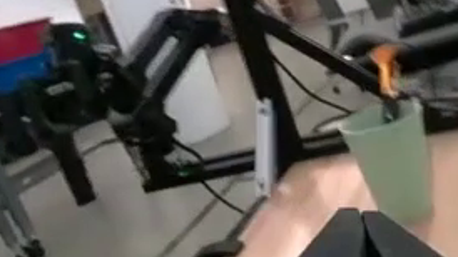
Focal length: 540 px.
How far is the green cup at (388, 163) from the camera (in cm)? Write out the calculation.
Actual size ≈ 6.9 cm
Opposite edges: (359, 168), (428, 157)
Apparent size = √((428 - 359)² + (168 - 157)²) = 70 px
Distance = focal length · actual size / apparent size = 540 · 6.9 / 70 = 53.2 cm
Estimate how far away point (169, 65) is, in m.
0.95
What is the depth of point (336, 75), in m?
0.84
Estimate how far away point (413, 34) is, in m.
1.17
